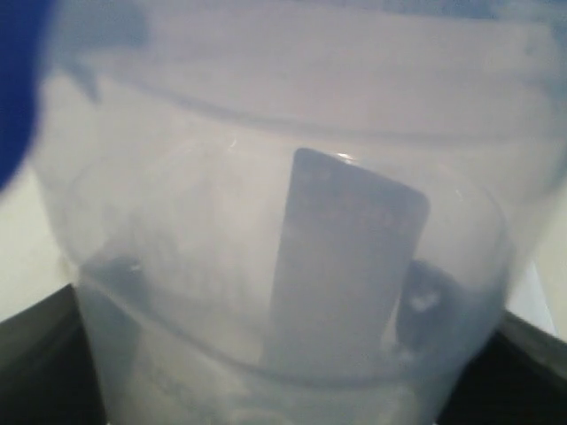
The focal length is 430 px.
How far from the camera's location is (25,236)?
25.4 centimetres

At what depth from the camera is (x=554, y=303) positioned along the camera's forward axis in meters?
0.237

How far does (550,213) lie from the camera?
0.305m

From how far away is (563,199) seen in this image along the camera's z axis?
316 millimetres

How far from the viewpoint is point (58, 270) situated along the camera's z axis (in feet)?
0.763

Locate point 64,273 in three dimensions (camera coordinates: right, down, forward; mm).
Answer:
(-114, 42, 231)

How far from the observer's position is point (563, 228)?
0.297 meters

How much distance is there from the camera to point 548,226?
11.65 inches

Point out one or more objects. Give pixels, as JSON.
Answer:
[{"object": "container", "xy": [267, 213]}]

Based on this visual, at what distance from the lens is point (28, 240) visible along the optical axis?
0.826 ft
